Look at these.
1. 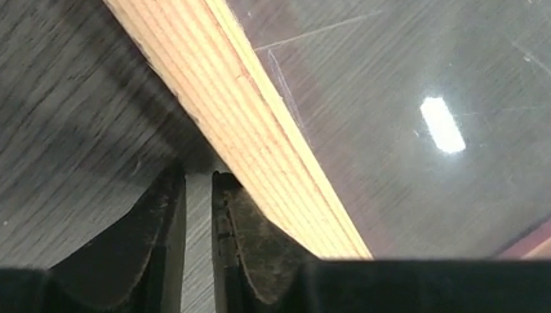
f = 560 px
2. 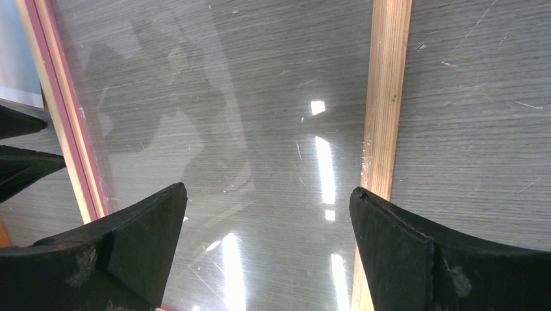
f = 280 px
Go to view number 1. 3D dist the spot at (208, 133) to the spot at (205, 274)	0.069 m.
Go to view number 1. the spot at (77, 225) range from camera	0.143 m.
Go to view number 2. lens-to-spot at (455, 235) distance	0.084 m.
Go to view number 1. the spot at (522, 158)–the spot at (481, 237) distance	0.039 m.
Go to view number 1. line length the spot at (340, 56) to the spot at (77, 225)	0.082 m.
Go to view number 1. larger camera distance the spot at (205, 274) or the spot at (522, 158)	The spot at (522, 158).
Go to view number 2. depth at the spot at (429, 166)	0.183 m.
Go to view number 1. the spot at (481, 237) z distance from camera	0.240 m.
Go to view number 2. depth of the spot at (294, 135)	0.213 m.
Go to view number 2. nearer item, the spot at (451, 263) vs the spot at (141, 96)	The spot at (451, 263).
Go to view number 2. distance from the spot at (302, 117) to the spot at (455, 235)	0.138 m.
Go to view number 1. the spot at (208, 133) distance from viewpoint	0.124 m.
